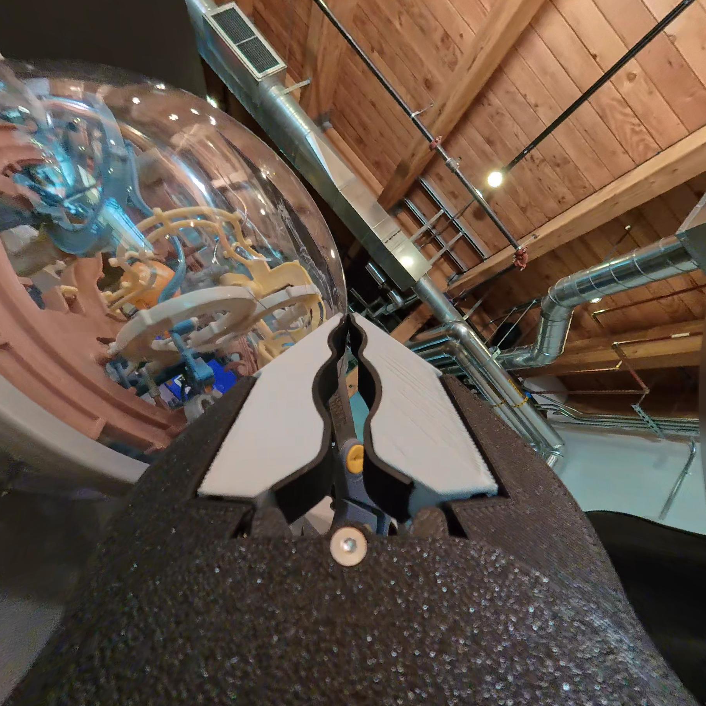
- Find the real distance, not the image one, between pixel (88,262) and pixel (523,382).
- 400.3 centimetres
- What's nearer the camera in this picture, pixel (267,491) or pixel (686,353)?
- Pixel (267,491)
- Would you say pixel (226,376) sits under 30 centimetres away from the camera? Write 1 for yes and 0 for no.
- 1
